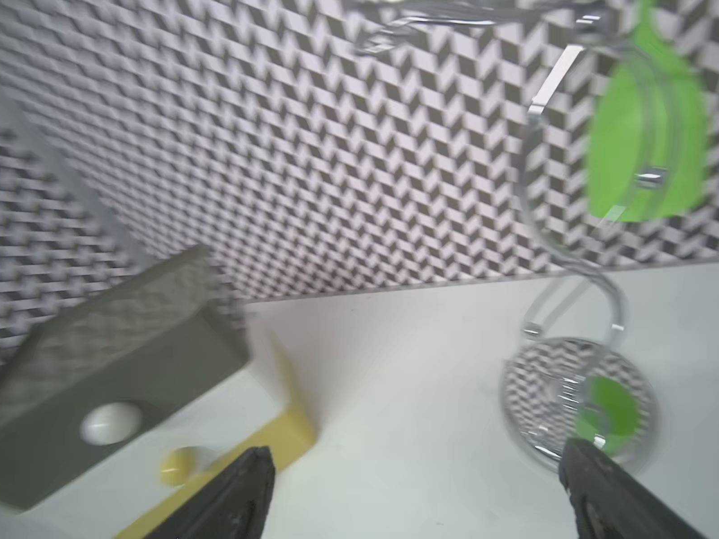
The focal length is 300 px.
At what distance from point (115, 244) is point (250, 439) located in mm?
633

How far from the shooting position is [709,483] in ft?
0.710

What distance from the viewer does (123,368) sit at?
260 mm

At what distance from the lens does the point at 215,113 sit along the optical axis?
492 mm

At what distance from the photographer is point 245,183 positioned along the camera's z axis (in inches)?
21.71

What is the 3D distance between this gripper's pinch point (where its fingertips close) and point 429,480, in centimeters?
25.5

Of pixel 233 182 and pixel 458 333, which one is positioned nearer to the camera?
pixel 458 333

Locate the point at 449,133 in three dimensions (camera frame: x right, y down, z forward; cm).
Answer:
(12.1, -16.8, 39.6)

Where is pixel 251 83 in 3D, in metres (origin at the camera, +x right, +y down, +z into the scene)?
(-0.150, -0.244, 0.445)

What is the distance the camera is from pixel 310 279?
2.087 feet

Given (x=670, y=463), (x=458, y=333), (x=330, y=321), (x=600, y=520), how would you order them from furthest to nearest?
1. (x=330, y=321)
2. (x=458, y=333)
3. (x=670, y=463)
4. (x=600, y=520)

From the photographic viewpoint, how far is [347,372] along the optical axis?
43.6 centimetres

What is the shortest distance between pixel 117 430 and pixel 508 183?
1.611ft

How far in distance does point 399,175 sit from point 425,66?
0.134 meters

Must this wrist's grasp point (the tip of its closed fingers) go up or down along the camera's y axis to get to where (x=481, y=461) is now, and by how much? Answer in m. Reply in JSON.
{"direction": "down", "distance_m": 0.127}

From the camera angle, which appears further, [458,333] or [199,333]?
[458,333]

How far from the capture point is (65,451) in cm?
26.0

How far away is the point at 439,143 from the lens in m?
0.409

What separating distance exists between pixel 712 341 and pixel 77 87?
0.955 m

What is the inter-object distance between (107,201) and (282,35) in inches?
22.08

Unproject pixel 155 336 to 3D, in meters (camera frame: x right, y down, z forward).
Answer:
(-0.166, 0.052, 0.262)

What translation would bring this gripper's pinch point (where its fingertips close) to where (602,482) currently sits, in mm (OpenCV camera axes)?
(44, -6, -27)

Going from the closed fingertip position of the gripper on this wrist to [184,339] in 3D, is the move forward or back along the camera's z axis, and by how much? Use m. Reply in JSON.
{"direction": "forward", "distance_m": 0.177}

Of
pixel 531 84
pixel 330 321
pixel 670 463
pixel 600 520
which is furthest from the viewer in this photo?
pixel 330 321

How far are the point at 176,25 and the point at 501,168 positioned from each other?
1.565 feet

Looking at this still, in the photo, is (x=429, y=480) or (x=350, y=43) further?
(x=350, y=43)

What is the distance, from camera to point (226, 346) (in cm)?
28.4
